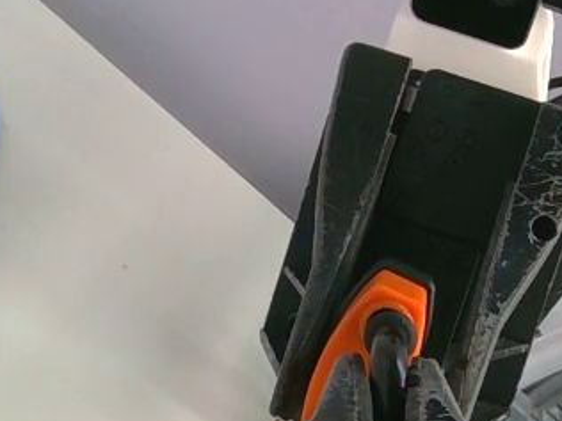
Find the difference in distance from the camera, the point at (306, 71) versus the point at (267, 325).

20.8 inches

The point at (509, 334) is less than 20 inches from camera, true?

yep

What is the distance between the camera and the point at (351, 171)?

9.0 inches

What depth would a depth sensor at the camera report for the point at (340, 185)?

8.8 inches

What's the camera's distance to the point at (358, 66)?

9.4 inches

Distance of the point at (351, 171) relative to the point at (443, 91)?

1.8 inches

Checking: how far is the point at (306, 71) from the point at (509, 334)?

22.9 inches

